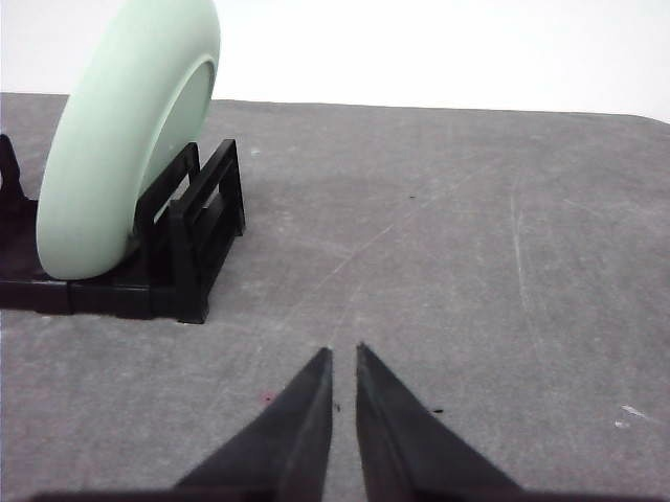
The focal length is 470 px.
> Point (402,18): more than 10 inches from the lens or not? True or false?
true
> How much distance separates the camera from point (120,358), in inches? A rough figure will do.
around 11 inches
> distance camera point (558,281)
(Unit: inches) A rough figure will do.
around 14 inches
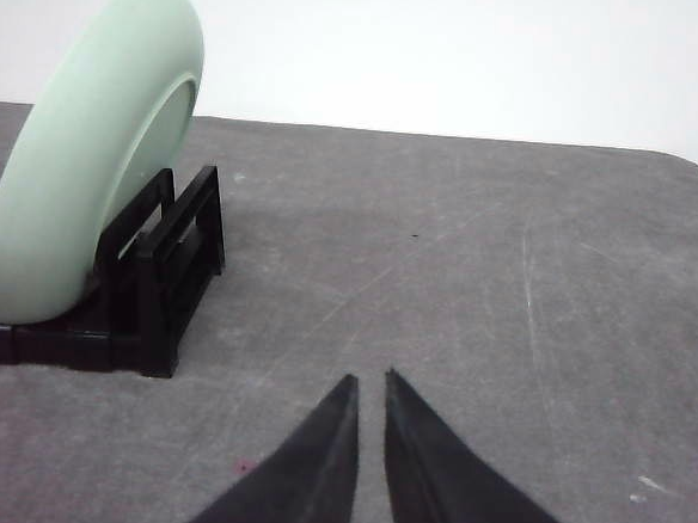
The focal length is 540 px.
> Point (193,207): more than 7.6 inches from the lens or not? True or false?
true
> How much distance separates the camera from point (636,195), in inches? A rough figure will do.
around 23 inches
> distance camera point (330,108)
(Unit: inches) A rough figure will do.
around 28 inches
